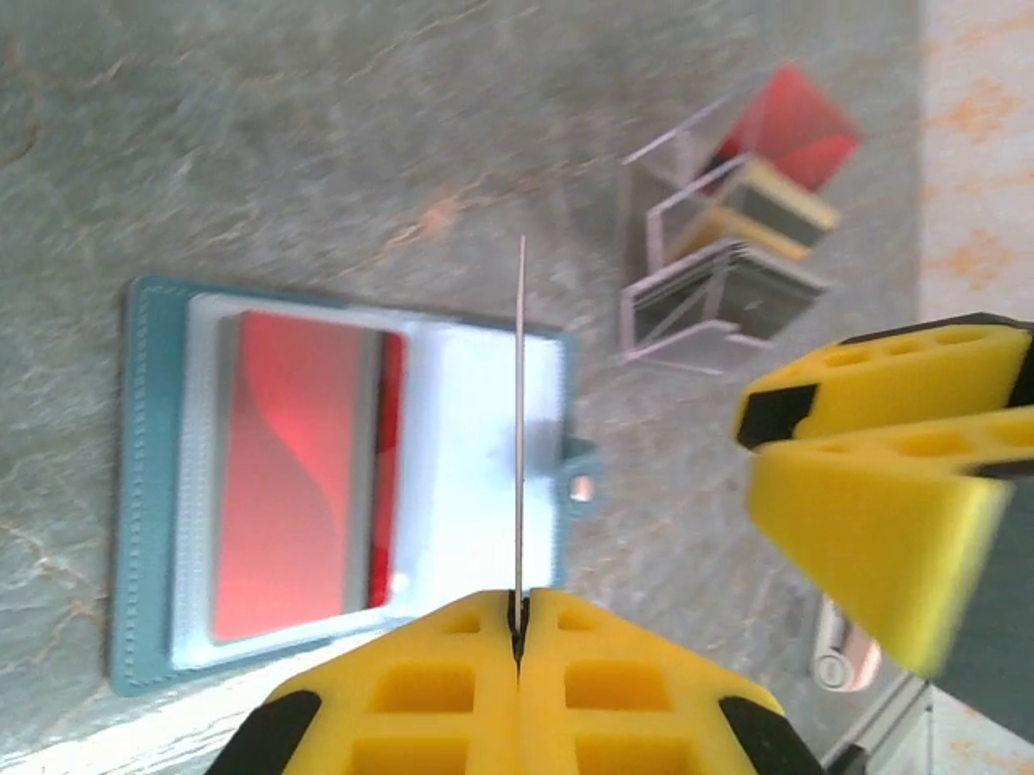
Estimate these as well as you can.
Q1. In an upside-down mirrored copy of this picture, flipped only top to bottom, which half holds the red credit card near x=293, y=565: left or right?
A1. Left

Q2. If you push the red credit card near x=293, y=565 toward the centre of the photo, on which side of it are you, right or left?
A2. Left

